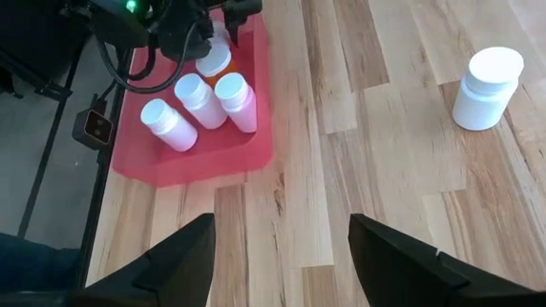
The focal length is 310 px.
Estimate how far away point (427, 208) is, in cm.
28.4
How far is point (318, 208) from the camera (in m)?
0.322
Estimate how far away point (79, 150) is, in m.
1.884
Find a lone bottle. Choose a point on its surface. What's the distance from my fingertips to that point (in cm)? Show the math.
Where the fingertips would meet: pixel (288, 224), depth ≈ 10.9 cm
Lone bottle: pixel (489, 88), depth ≈ 24.4 cm
Ahead = object depth - fingertip depth = 24.4 - 10.9 = 13.5 cm
Right of the fingertips ≈ 17.3 cm
Down from the fingertips ≈ -8.5 cm
Distance = √(ahead² + right² + down²) = √(13.5² + 17.3² + (-8.5)²) = 23.5 cm
